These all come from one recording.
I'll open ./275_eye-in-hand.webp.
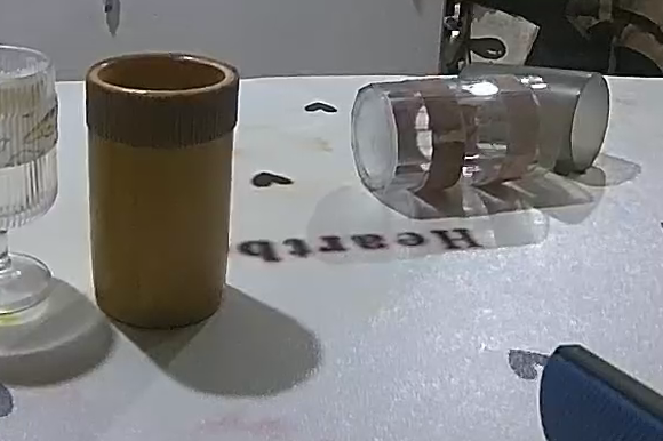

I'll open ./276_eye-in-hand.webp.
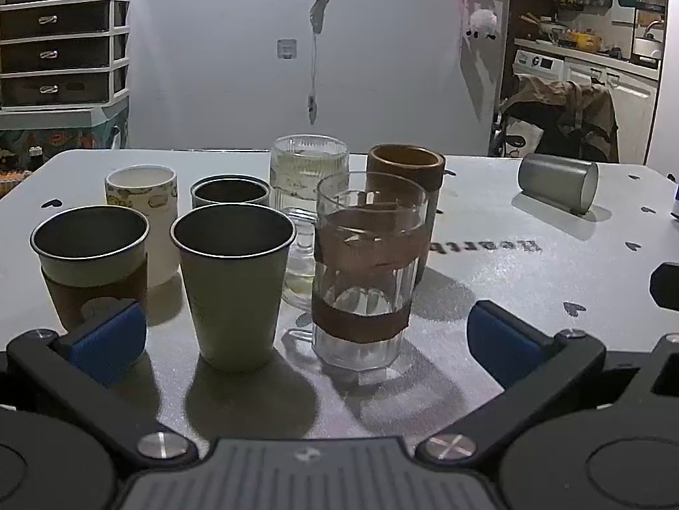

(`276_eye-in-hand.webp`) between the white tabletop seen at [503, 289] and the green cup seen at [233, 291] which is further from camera The white tabletop
